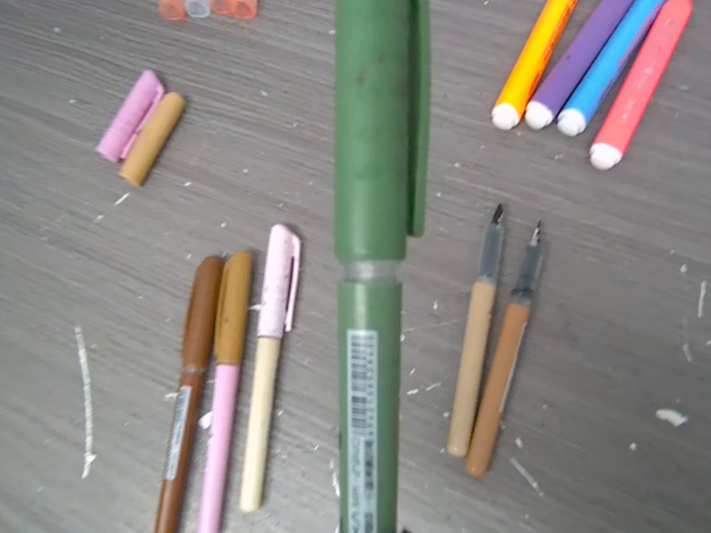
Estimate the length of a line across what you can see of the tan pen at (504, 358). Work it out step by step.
Actual span: about 12.3 cm
Edges: (473, 476), (540, 226)
Span in the image = sqrt((540 - 473)^2 + (476 - 226)^2) = 259 px
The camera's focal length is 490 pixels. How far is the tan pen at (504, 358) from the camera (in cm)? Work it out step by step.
Depth = focal length * actual span / span in the image = 490 * 12.3 / 259 = 23.3 cm
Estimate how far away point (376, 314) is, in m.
0.084
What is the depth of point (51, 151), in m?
0.316
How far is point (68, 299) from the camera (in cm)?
28.9
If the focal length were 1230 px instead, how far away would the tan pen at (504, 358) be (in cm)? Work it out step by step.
Depth = focal length * actual span / span in the image = 1230 * 12.3 / 259 = 58.4 cm
